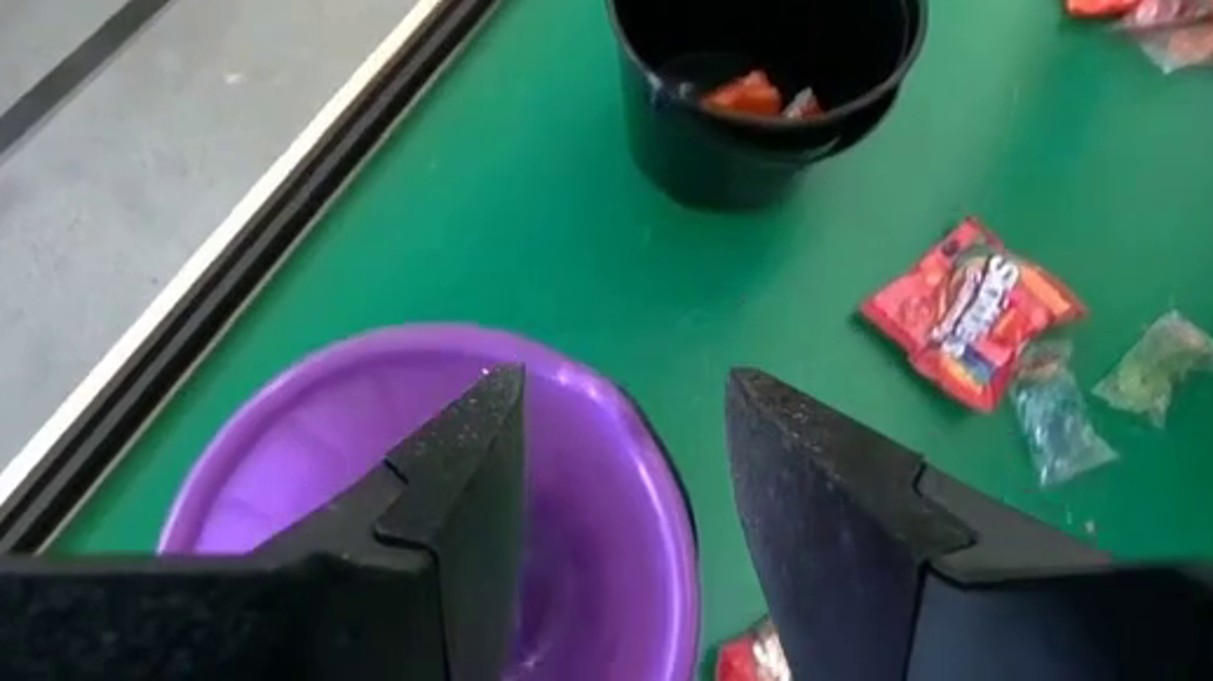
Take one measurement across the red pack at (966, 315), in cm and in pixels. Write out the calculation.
Real size ~ 8.2 cm
Edges: (916, 368), (1023, 258)
Size in the image = sqrt((1023 - 916)**2 + (368 - 258)**2) = 153 px
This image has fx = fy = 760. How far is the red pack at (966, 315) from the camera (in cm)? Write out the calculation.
Depth = focal length * real size / size in the image = 760 * 8.2 / 153 = 40.7 cm
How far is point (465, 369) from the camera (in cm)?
26.7
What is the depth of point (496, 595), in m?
0.082
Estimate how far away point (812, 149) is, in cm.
33.6
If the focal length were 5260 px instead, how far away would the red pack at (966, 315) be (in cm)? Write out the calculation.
Depth = focal length * real size / size in the image = 5260 * 8.2 / 153 = 281.9 cm
